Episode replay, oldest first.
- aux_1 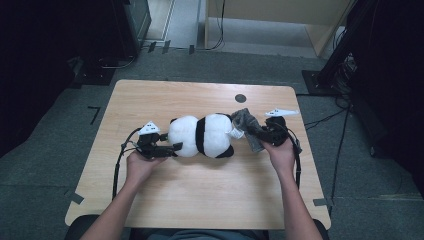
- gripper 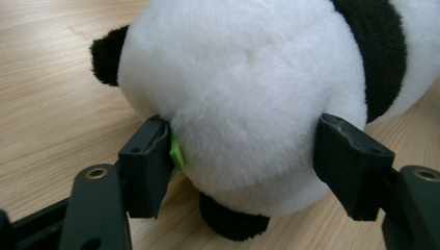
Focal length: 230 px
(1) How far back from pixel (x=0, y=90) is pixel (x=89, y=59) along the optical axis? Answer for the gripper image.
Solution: 3.8 centimetres
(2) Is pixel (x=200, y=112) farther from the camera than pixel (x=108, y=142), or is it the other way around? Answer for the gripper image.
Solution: pixel (x=108, y=142)
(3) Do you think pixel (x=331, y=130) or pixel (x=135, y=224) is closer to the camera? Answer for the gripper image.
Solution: pixel (x=331, y=130)
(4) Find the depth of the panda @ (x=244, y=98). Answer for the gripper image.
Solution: 9.4 centimetres
